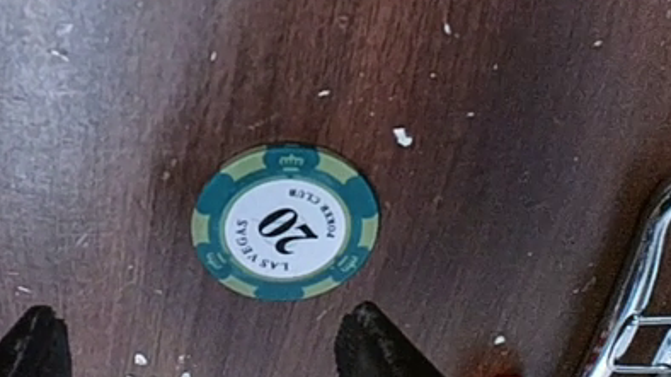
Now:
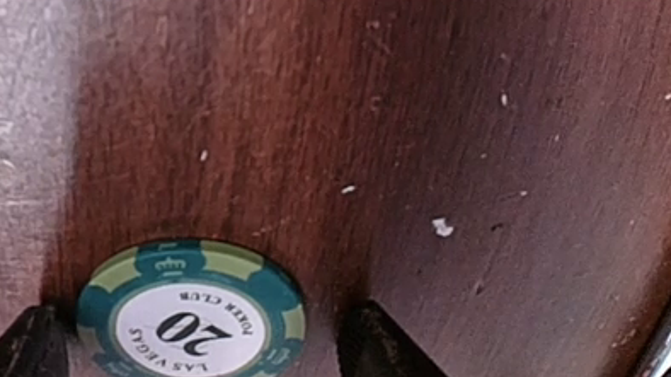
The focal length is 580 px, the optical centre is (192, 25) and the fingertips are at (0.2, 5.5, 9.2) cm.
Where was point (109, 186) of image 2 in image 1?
[141, 79]
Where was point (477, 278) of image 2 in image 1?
[436, 192]
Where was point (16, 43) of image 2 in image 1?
out of view
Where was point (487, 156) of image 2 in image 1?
[436, 75]
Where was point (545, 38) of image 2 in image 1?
out of view
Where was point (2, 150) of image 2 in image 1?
[62, 48]
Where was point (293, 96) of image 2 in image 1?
[281, 11]
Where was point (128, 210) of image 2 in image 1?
[154, 99]
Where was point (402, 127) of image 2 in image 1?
[364, 43]
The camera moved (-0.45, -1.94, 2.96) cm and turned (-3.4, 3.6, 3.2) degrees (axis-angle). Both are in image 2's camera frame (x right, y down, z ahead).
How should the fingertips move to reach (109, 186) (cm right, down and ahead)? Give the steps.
In image 1: (141, 79)
Lens distortion: small
With the camera's turn undone = (141, 79) rotated by (3.4, -3.6, -3.2) degrees = (106, 48)
Shift in y = 48 − 186 = -138 px
Pixels from centre = 48 − 25 = 23 px
Depth = (focal length × move down − pixels from centre × move ahead) / shift = (580 × (-1.94) − 23 × 2.96) / (-138) = (-1125.2 − 68.08) / (-138) = -1193.28 / (-138) = 8.6 cm
Right of the camera = (x − centre x) × depth / focal length = (109 − 192) × 8.6 / 580 = -1.2 cm
Down from the camera = (y − centre y) × depth / focal length = (186 − 25) × 8.6 / 580 = 2.4 cm
From the fingertips = (right, down, depth) − fingertips = (-1.2, 2.4, 8.6) − (0.2, 5.5, 9.2) = (-1.4, -3.1, -0.6) cm
Between the fingers? no
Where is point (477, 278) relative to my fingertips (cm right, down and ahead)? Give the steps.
In image 1: (436, 192)
Lens distortion: too large to triangulate
Depth ≈ 8.9 cm
Right of the camera ≈ 5.1 cm
Down from the camera ≈ 4.6 cm
From the fingertips = (right, down, depth) − fingertips = (5.1, 4.6, 8.9) − (0.2, 5.5, 9.2) = (4.9, -0.9, -0.3) cm
Between the fingers? maybe
